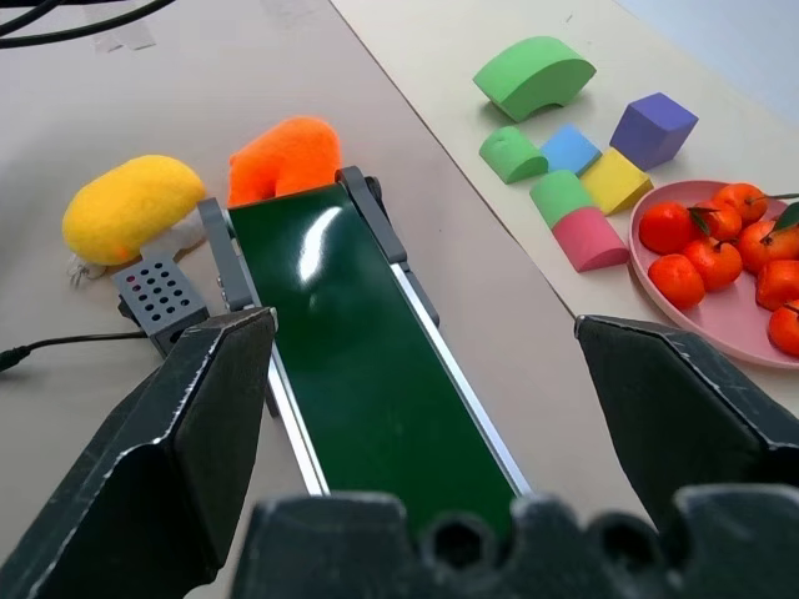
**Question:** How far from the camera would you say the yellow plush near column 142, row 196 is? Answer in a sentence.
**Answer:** The depth of the yellow plush near column 142, row 196 is 0.345 m.

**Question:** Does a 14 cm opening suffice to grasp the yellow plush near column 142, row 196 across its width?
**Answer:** yes

